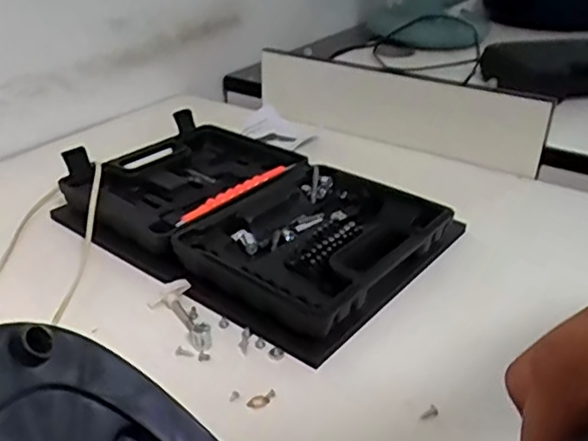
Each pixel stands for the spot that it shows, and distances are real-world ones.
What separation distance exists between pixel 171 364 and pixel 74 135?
1.615 feet

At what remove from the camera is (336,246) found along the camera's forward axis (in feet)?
1.653

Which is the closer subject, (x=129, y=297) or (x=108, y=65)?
(x=129, y=297)

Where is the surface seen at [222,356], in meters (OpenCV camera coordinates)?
(-0.053, 0.101, 0.442)

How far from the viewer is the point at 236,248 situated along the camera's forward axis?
1.732ft

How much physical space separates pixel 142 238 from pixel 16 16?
0.355 meters

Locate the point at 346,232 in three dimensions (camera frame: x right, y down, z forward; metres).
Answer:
(0.046, 0.010, 0.521)

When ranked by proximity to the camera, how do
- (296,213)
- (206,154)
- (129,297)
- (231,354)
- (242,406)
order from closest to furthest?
(242,406) → (231,354) → (129,297) → (296,213) → (206,154)

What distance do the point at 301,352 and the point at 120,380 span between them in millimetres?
235

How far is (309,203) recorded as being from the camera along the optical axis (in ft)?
1.964

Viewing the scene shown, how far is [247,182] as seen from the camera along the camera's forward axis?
2.002ft

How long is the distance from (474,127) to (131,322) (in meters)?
0.468

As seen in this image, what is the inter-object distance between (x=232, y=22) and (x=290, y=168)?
52.6 cm

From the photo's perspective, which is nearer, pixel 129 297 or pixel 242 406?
pixel 242 406

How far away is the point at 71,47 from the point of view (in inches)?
30.36

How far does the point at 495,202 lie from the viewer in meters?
0.811

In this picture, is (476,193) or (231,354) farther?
(476,193)

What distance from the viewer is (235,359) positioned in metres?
0.440

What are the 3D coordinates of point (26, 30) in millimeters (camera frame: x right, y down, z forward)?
(-317, -225, 709)

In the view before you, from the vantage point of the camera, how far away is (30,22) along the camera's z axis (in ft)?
2.337

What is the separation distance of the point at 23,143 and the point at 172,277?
37.0cm

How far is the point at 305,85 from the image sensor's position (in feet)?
2.838

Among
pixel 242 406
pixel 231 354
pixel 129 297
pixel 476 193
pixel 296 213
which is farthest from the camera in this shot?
pixel 476 193
